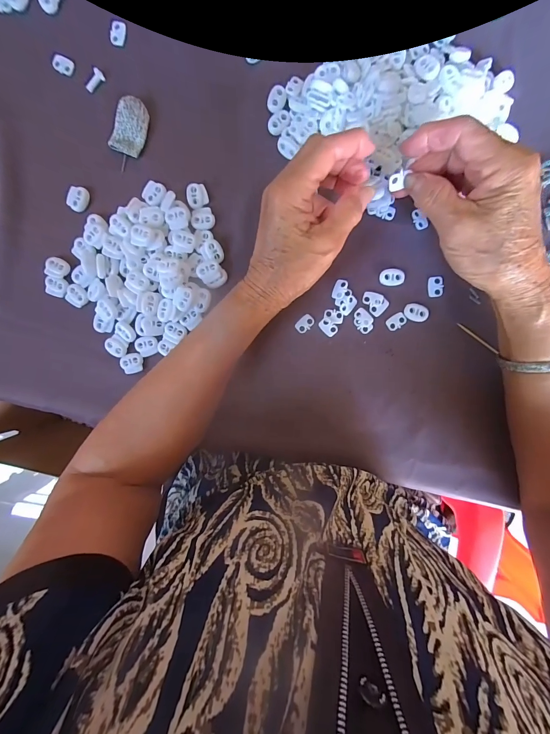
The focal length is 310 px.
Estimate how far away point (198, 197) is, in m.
0.287
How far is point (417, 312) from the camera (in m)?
0.291
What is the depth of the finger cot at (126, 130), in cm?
28.4
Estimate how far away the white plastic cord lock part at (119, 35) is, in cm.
28.0
